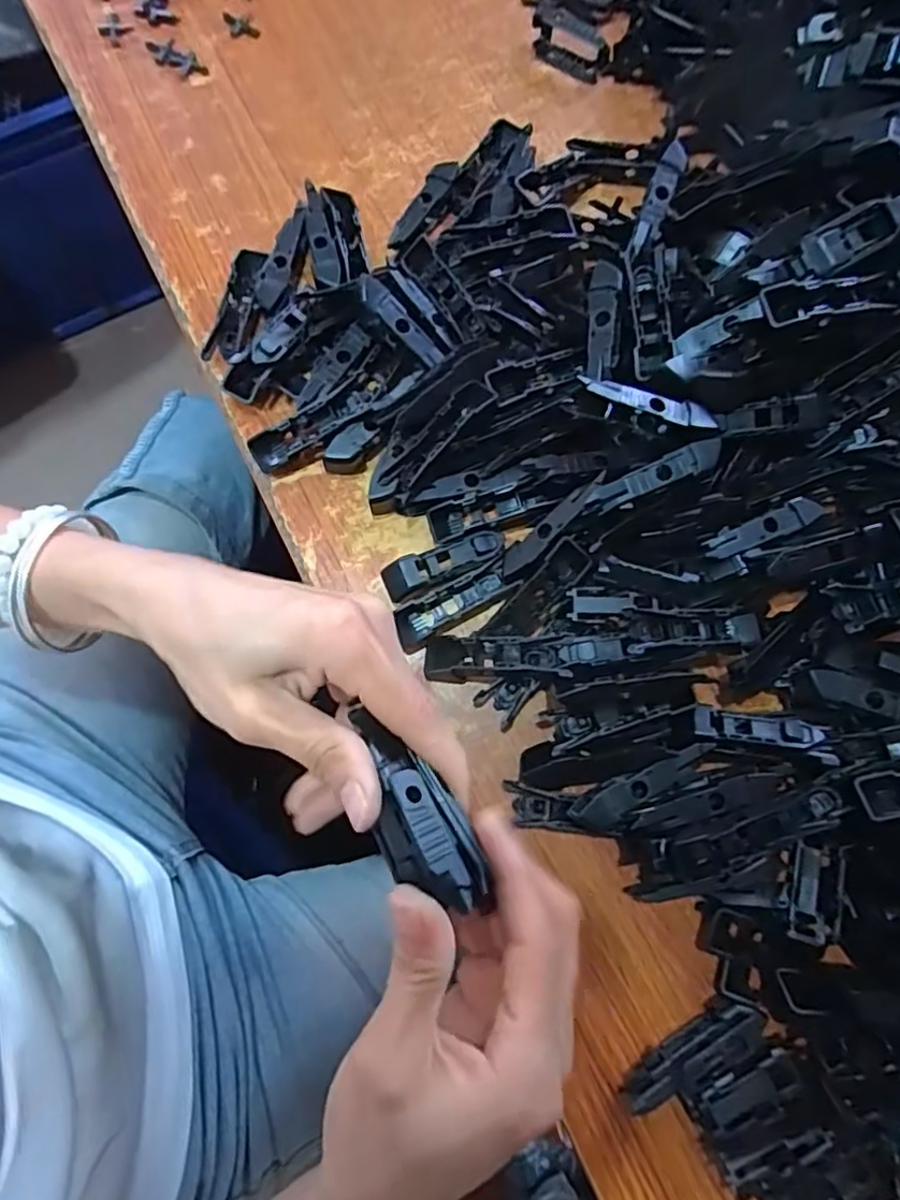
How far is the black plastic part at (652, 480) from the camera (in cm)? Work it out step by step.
Edge pixels: (586, 507), (721, 448)
True span: about 6.6 cm
Span in the image = sqrt((721 - 586)^2 + (507 - 448)^2) = 147 px
Focal length: about 650 px
Depth = focal length * true span / span in the image = 650 * 6.6 / 147 = 29.2 cm
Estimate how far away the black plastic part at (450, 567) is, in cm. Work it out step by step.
Edge pixels: (385, 589), (502, 534)
True span: about 6.4 cm
Span in the image = sqrt((502 - 385)^2 + (589 - 534)^2) = 129 px
Depth = focal length * true span / span in the image = 650 * 6.4 / 129 = 32.2 cm
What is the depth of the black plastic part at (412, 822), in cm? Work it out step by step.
Edge pixels: (362, 706), (449, 912)
True span: about 7.4 cm
Span in the image = sqrt((449 - 362)^2 + (912 - 706)^2) = 224 px
Depth = focal length * true span / span in the image = 650 * 7.4 / 224 = 21.5 cm
